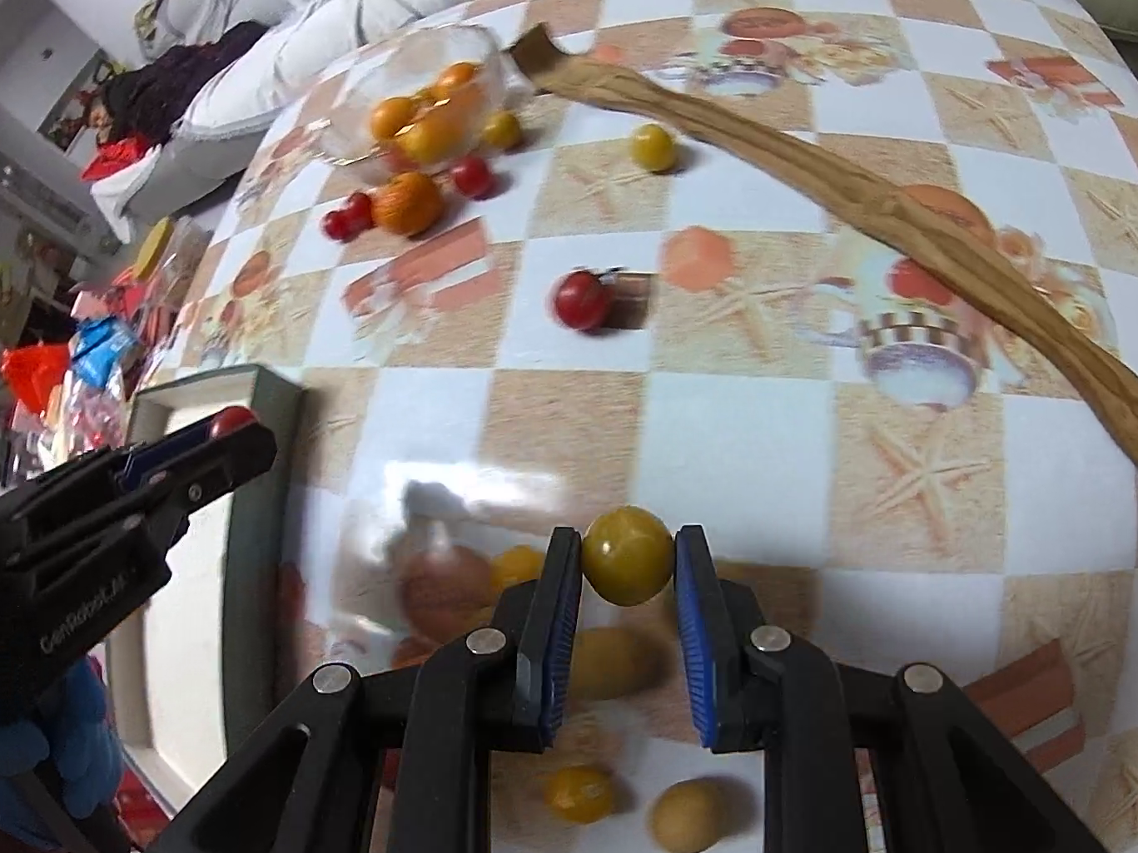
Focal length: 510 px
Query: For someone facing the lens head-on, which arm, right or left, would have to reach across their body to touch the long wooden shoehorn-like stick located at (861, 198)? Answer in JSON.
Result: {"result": "right"}
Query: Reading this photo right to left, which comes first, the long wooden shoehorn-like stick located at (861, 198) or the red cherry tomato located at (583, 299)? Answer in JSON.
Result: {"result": "the long wooden shoehorn-like stick"}
